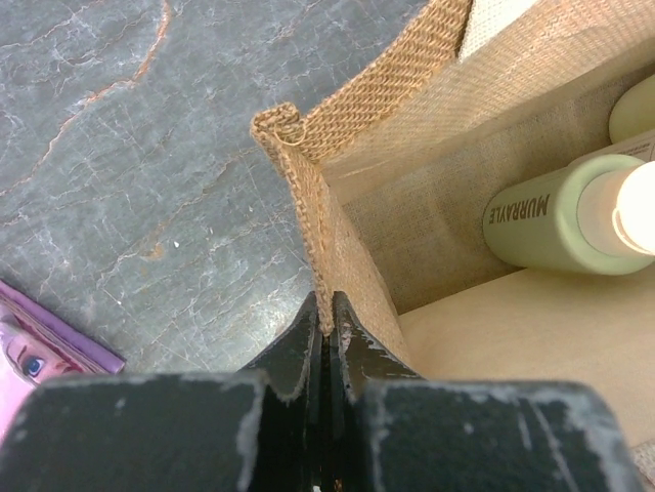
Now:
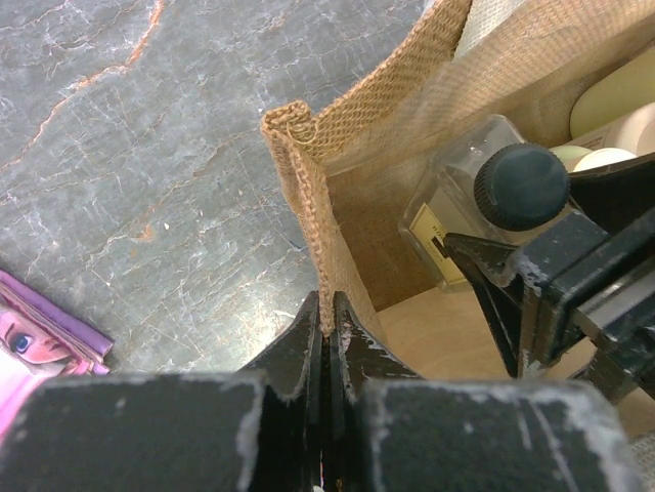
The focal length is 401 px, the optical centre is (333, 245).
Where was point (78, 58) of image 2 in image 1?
[86, 74]
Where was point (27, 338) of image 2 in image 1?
[39, 361]
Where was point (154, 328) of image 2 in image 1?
[165, 347]
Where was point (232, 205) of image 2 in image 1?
[243, 222]
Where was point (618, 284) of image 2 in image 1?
moved
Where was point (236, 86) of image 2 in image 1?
[246, 99]
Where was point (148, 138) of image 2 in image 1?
[157, 155]
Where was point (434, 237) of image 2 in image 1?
moved
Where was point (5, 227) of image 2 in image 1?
[17, 245]
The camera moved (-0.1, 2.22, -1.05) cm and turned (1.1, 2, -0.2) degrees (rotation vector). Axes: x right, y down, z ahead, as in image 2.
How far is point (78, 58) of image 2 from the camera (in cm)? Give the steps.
Match in image 1: (86, 74)
Lens distortion: small
With the camera's turn undone = (86, 74) rotated by (-1.1, -2, 0.2) degrees = (69, 78)
Disparity in y = 78 − 58 = 20 px
Pixels from centre = 78 − 245 = -167 px
Depth = (focal length × move down − pixels from centre × move ahead) ÷ disparity = (401 × 2.22 − (-167) × (-1.05)) ÷ 20 = (890.22 − 175.35) ÷ 20 = 714.87 ÷ 20 = 35.7 cm
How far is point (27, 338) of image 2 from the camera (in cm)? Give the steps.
Match in image 1: (39, 361)
Lens distortion: small
With the camera's turn undone = (39, 361) rotated by (-1.1, -2, 0.2) degrees = (15, 372)
Disparity in y = 372 − 338 = 34 px
Pixels from centre = 372 − 245 = 127 px
Depth = (focal length × move down − pixels from centre × move ahead) ÷ disparity = (401 × 2.22 − 127 × (-1.05)) ÷ 34 = (890.22 − (-133.35)) ÷ 34 = 1023.57 ÷ 34 = 30.1 cm
